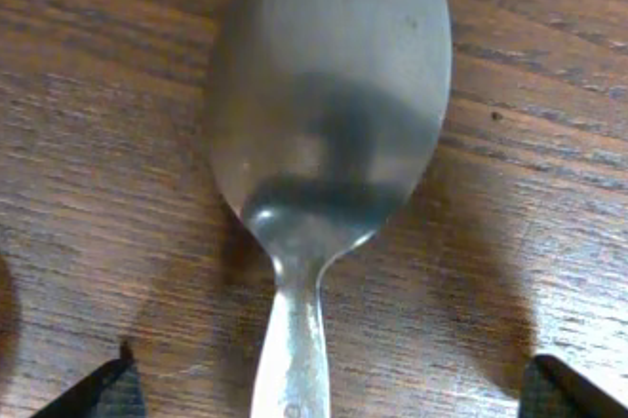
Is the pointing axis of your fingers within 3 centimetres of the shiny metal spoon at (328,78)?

no

